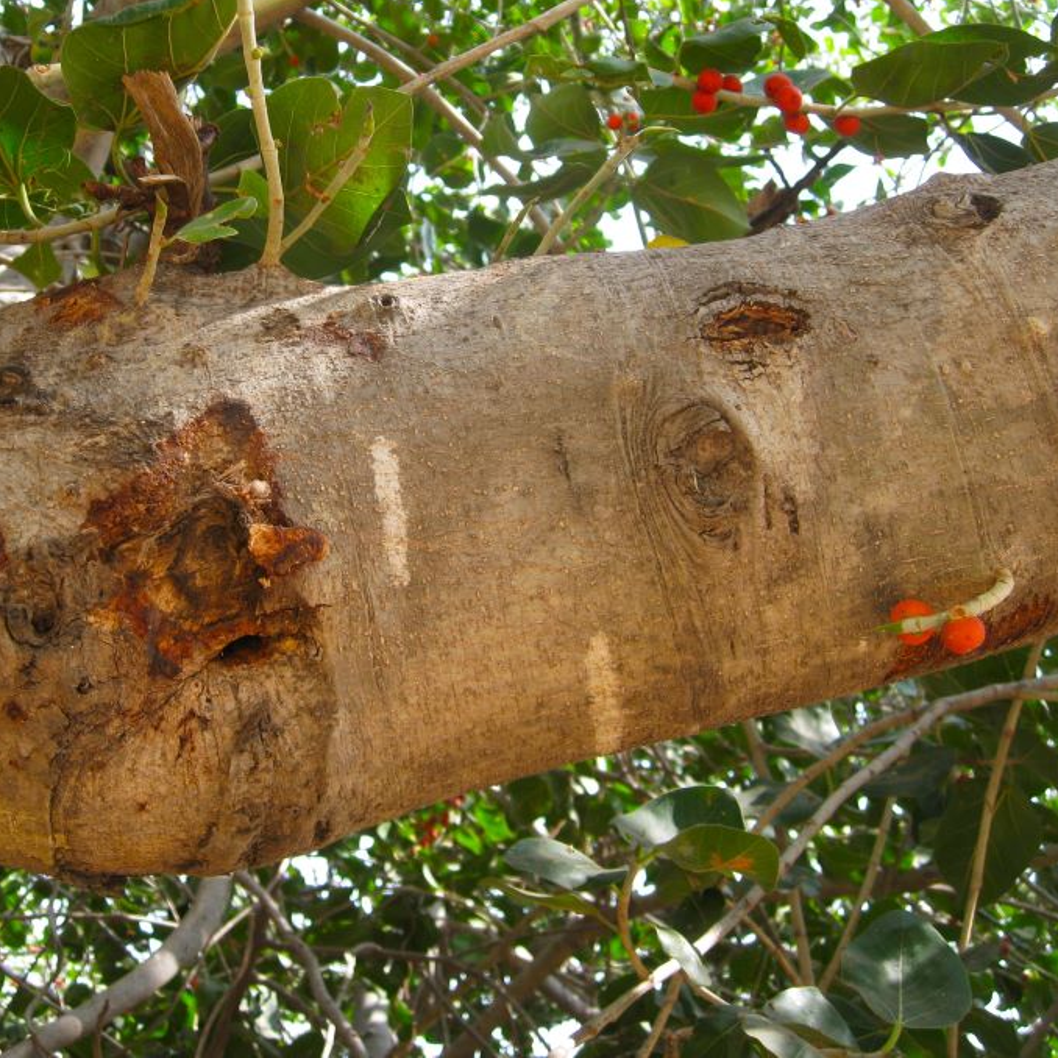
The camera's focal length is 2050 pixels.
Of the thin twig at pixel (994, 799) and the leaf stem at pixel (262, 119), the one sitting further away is the thin twig.
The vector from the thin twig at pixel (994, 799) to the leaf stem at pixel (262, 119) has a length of 19.6 in.
